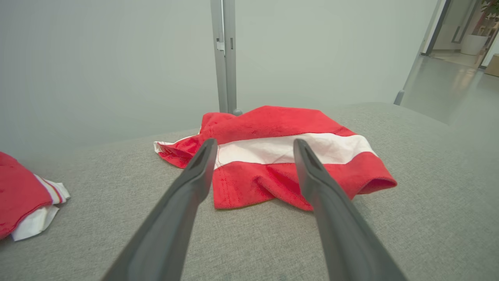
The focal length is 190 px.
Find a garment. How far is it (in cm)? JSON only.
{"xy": [255, 176], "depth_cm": 22.1}
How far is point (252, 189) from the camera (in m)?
0.221
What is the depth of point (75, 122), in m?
0.499
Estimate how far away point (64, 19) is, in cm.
38.7
